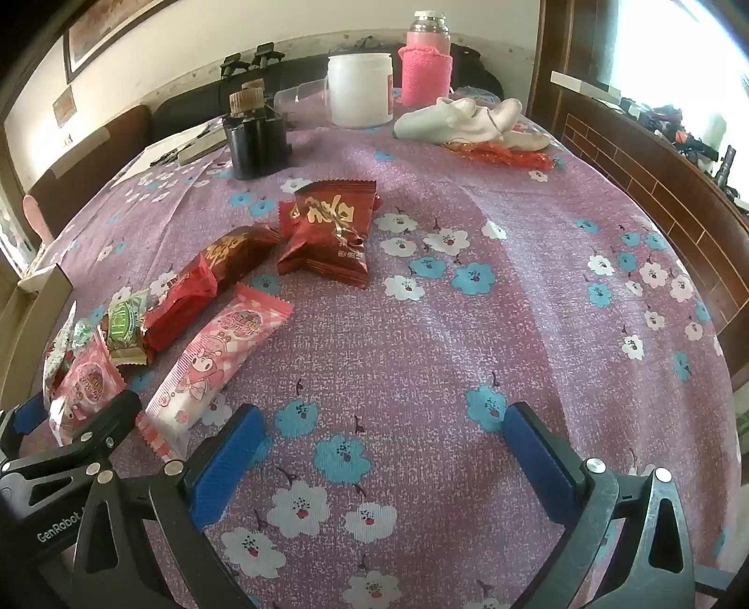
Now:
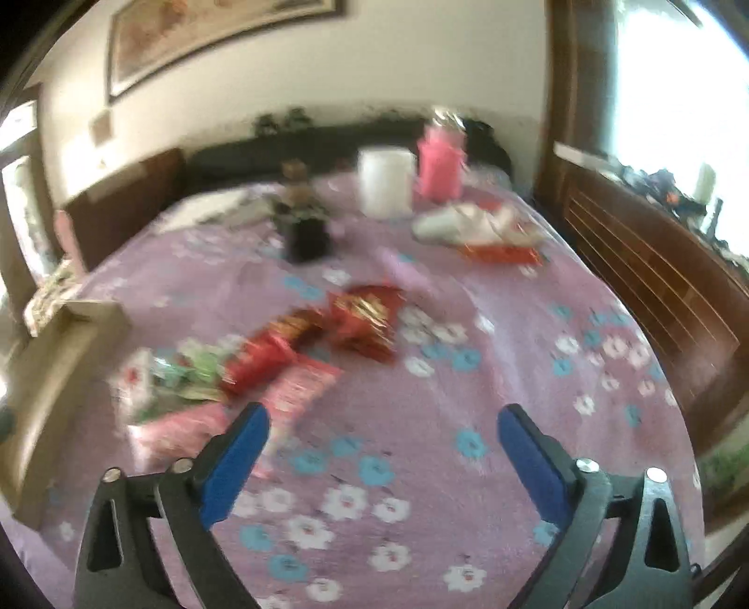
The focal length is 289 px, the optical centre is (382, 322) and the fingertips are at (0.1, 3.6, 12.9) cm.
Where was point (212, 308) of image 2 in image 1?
[151, 248]
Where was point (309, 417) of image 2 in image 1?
[242, 375]
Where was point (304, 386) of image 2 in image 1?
[236, 331]
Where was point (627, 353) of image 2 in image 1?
[668, 283]
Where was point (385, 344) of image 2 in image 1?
[354, 258]
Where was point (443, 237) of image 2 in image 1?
[429, 134]
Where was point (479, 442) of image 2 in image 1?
[501, 406]
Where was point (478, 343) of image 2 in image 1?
[488, 255]
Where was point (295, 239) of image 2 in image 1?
[243, 147]
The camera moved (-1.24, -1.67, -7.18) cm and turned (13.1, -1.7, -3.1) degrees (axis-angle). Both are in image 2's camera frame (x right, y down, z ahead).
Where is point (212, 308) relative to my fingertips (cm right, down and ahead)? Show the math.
In image 1: (151, 248)
Lens distortion: too large to triangulate
Depth ≈ 27.6 cm
Right of the camera ≈ -18.5 cm
Down from the camera ≈ -1.5 cm
From the fingertips = (right, down, depth) − fingertips = (-18.5, -1.5, 27.6) − (0.1, 3.6, 12.9) = (-18.6, -5.1, 14.7) cm
Is that point where the fingertips would close? no
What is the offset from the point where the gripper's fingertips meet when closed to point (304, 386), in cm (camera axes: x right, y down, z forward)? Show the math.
In image 1: (236, 331)
Lens distortion: too large to triangulate
Depth ≈ 20.1 cm
Right of the camera ≈ -5.7 cm
Down from the camera ≈ 4.6 cm
From the fingertips = (right, down, depth) − fingertips = (-5.7, 4.6, 20.1) − (0.1, 3.6, 12.9) = (-5.8, 1.0, 7.2) cm
Is that point where the fingertips would close? no
